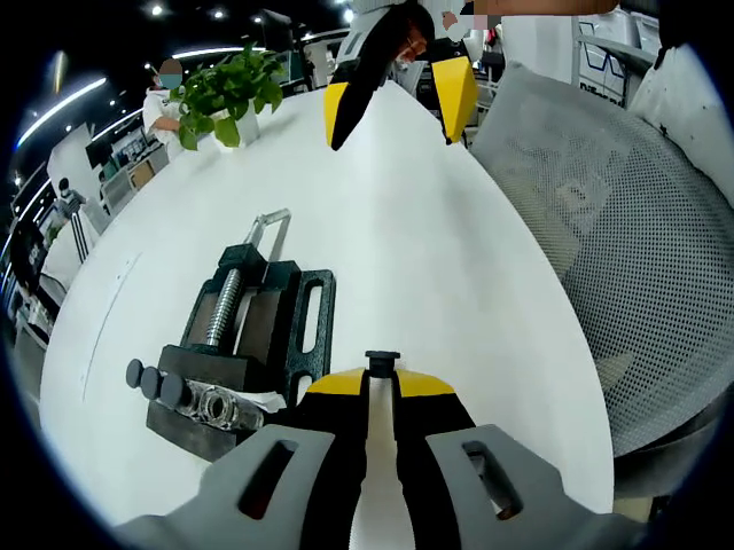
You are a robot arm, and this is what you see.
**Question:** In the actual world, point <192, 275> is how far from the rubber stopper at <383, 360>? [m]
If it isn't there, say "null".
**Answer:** Around 0.233 metres, point to point.

